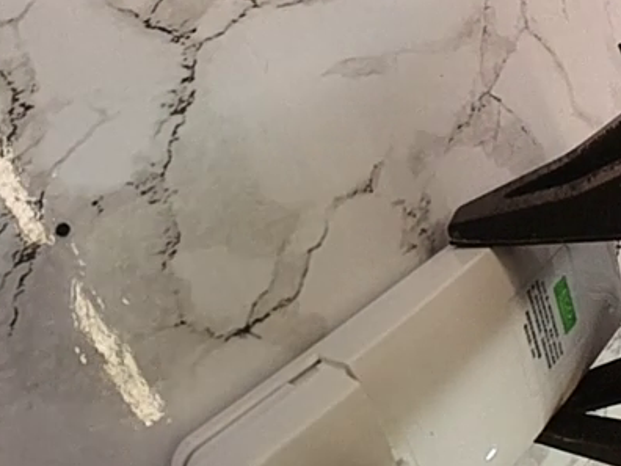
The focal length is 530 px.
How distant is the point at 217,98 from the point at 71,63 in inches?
1.20

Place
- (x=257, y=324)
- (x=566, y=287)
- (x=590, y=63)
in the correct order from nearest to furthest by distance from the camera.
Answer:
1. (x=257, y=324)
2. (x=566, y=287)
3. (x=590, y=63)

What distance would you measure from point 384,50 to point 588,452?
0.116m

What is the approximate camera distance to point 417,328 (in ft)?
0.323

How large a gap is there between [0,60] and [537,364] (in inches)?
5.29

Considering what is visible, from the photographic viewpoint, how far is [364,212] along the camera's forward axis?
4.74 inches

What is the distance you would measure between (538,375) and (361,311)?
5.1 cm

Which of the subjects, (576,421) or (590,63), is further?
(590,63)

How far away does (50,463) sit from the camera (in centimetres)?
8.0

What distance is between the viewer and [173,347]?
3.74 inches

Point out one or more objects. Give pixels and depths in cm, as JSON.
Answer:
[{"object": "remote control", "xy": [432, 364], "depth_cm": 10.0}]

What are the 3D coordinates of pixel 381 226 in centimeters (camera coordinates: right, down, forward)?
(1.7, -0.2, 12.3)

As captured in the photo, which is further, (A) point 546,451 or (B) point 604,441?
(A) point 546,451

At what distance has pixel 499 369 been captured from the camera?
0.361ft

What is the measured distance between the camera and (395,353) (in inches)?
3.76

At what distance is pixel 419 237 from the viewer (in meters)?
0.128

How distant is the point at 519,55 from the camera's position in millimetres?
161

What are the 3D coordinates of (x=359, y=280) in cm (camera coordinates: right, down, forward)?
(1.1, 1.0, 11.8)
